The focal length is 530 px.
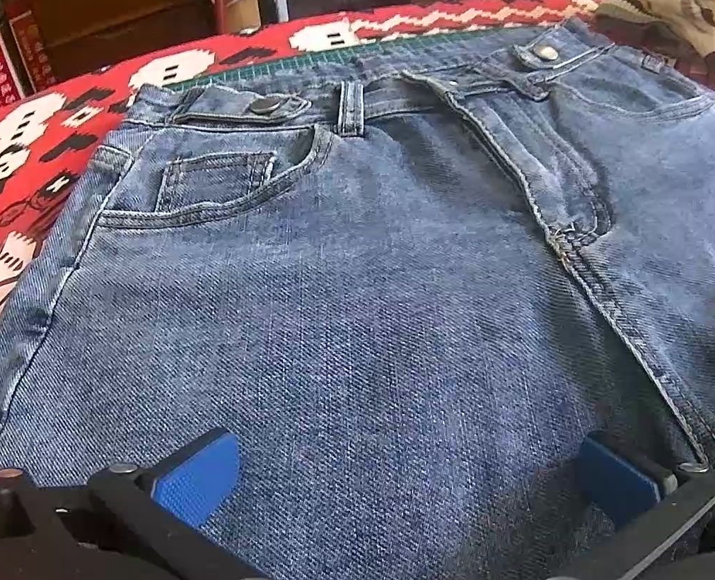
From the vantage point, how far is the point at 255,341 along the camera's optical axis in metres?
0.18

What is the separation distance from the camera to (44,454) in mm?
157

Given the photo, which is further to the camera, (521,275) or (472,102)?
(472,102)

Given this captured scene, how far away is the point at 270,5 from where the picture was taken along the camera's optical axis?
1141 mm

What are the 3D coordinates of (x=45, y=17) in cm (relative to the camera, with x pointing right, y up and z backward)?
(-88.2, 75.7, -112.6)

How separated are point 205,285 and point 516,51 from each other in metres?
0.25

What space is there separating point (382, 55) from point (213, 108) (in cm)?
12.0

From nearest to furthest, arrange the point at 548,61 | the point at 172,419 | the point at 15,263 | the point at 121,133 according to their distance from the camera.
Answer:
1. the point at 172,419
2. the point at 15,263
3. the point at 121,133
4. the point at 548,61

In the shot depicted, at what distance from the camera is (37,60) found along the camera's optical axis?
1248 mm

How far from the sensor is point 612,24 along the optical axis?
36.4 centimetres

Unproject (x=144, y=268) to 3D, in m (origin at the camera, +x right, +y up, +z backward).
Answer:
(-0.088, 0.010, -0.205)

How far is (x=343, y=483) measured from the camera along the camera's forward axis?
145 mm

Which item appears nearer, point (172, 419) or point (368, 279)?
point (172, 419)

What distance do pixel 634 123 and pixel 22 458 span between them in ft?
1.07

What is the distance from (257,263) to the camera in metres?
0.20

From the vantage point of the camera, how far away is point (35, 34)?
117.2cm

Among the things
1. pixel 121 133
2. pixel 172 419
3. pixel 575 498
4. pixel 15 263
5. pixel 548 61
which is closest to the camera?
pixel 575 498

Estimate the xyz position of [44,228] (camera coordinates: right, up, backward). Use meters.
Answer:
(-0.174, 0.035, -0.252)

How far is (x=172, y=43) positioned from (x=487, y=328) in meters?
1.43

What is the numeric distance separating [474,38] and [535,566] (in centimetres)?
34.1

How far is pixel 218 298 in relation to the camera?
19.2 cm

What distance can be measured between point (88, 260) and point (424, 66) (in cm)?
22.6

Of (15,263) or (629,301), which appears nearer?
(629,301)
